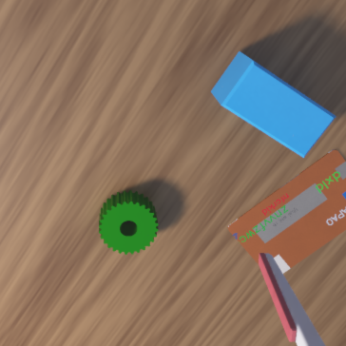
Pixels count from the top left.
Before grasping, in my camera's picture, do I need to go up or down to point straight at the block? up
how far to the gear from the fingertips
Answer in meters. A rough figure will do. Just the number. 0.13
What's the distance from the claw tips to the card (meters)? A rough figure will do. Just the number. 0.19
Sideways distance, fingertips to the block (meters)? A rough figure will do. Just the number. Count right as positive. 0.08
